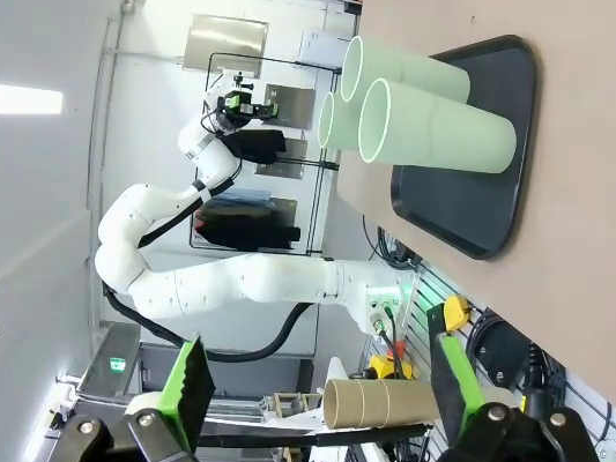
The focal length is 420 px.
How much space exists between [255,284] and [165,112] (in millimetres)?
3572

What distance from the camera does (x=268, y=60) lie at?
13.173 ft

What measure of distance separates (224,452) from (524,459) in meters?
3.470

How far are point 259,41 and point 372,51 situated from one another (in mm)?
3934

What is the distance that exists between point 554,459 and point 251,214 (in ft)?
13.627

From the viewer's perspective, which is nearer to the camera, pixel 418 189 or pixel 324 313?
pixel 418 189

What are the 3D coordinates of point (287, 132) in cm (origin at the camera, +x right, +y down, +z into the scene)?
(-21.3, -100.4, 418.3)

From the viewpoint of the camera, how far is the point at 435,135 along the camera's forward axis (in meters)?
0.388

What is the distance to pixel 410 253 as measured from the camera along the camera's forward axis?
0.937 meters

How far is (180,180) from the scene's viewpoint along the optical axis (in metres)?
4.083

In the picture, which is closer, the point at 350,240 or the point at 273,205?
the point at 350,240

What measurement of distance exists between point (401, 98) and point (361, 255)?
3063mm

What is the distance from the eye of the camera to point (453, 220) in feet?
1.762

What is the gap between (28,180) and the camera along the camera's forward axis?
8.116 feet

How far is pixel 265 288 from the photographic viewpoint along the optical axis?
2.902 feet

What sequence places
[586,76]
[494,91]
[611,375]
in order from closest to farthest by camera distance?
[611,375], [586,76], [494,91]

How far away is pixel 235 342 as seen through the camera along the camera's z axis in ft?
14.781

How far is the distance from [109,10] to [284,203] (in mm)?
2689

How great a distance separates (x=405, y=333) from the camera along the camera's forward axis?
3.087 feet

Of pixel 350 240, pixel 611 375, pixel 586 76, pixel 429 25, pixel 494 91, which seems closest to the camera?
pixel 611 375

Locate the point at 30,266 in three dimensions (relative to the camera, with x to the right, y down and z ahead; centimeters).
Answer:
(-203.4, 25.8, 260.5)

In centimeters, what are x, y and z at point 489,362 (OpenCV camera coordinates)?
(29.4, 21.4, 61.6)

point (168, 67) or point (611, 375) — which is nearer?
point (611, 375)
